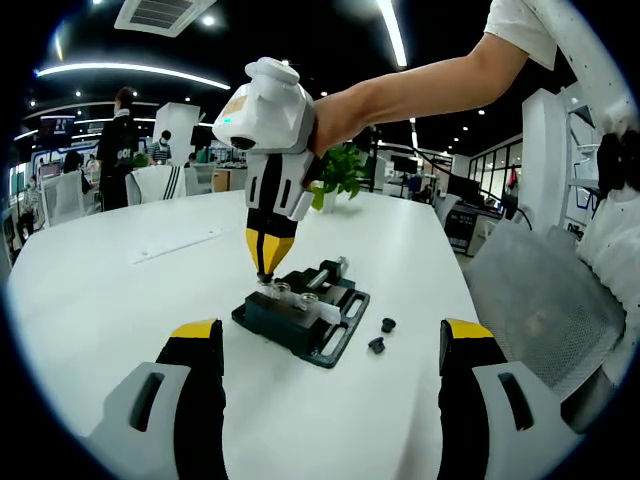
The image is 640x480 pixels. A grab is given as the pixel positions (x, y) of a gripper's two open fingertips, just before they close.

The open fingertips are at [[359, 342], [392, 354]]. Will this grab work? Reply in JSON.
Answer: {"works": true}

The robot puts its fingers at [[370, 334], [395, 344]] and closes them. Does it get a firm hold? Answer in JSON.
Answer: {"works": false, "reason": "slips"}

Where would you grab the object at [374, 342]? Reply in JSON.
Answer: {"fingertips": [[358, 342], [393, 353]]}

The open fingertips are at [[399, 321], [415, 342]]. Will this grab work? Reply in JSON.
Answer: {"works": false, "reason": "misses"}

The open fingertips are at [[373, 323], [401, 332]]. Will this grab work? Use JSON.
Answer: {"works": true}

